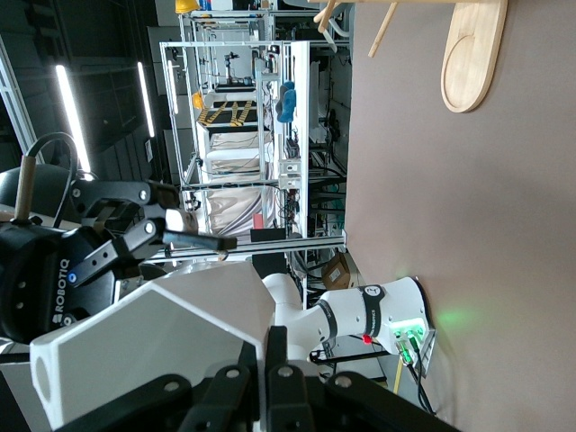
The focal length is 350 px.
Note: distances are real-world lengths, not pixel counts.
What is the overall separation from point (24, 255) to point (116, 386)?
5.46 inches

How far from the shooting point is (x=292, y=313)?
0.846 metres

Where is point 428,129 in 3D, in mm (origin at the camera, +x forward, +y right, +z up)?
(783, 313, 199)

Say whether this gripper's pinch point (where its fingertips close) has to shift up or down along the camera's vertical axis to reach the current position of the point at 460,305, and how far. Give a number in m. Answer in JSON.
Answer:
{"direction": "down", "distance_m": 0.121}

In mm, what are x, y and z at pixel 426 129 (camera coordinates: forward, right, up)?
(797, 312, 203)

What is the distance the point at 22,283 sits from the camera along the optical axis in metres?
0.234

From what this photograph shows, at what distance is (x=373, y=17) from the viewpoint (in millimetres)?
1059

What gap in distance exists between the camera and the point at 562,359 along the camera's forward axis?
1.556 ft

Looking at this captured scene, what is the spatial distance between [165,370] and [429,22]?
0.847 m

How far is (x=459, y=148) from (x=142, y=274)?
2.053 ft

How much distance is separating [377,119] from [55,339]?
1087 mm

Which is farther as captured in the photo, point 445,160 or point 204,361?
point 445,160

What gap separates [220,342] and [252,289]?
0.041 metres

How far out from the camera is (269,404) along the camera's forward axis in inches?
3.72

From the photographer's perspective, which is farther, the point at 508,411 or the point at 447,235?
the point at 447,235

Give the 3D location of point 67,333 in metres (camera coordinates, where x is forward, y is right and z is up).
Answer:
(0.136, -0.088, -0.046)

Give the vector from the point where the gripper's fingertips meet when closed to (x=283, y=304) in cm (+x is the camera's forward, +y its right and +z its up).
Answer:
(76.5, -0.9, -17.3)

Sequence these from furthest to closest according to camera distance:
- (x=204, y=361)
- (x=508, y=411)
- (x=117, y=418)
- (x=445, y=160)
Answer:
(x=445, y=160)
(x=508, y=411)
(x=204, y=361)
(x=117, y=418)

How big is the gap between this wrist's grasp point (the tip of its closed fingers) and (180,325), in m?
0.043

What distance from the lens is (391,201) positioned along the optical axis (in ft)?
3.384

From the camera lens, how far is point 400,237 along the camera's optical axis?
0.982 meters

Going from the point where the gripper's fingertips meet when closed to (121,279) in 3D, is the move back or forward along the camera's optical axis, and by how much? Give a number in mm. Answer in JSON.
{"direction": "forward", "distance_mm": 76}

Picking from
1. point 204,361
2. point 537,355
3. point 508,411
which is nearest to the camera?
point 204,361

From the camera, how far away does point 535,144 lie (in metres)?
0.494

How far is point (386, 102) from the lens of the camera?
1.011 m

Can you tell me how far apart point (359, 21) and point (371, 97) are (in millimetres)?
294

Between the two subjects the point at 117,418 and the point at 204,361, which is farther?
the point at 204,361
